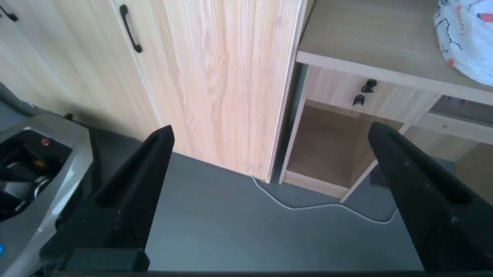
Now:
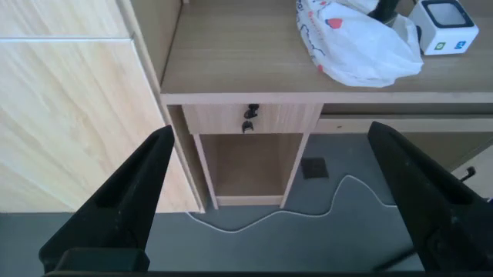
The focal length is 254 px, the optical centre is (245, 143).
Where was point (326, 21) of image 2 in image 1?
[477, 15]
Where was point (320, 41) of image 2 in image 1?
[460, 36]
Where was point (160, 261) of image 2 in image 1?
[221, 210]
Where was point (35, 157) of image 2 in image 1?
[167, 85]
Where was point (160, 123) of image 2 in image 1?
[283, 79]
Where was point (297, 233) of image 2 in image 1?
[351, 230]
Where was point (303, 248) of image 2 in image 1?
[354, 245]
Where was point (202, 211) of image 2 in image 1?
[267, 182]
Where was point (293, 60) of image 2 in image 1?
[421, 51]
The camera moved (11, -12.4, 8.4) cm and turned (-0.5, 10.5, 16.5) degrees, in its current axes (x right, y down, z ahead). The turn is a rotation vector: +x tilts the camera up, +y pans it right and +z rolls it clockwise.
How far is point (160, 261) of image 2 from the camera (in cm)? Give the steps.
Match in image 1: (221, 210)
Lens distortion: small
Without the rotation = (221, 210) rotated by (0.5, -10.5, -16.5) degrees = (194, 220)
Parallax in y = 220 - 261 = -41 px
Pixels from centre = 220 - 143 = 77 px
Depth = (focal length · move down - pixels from centre · move ahead) / parallax = (254 · (-12.4) - 77 · 8.4) / (-41) = (-3149.6 - 646.8) / (-41) = -3796.4 / (-41) = 92.6 cm
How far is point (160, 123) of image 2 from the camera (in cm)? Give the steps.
Match in image 1: (283, 79)
Lens distortion: small
Without the rotation = (283, 79) rotated by (0.5, -10.5, -16.5) degrees = (217, 75)
Parallax in x = 217 - 160 = 57 px
Pixels from centre = 217 - 245 = -28 px
Depth = (focal length · move right - pixels from centre · move ahead) / parallax = (254 · 11 - (-28) · 8.4) / 57 = (2794 - (-235.2)) / 57 = 3029.2 / 57 = 53.1 cm
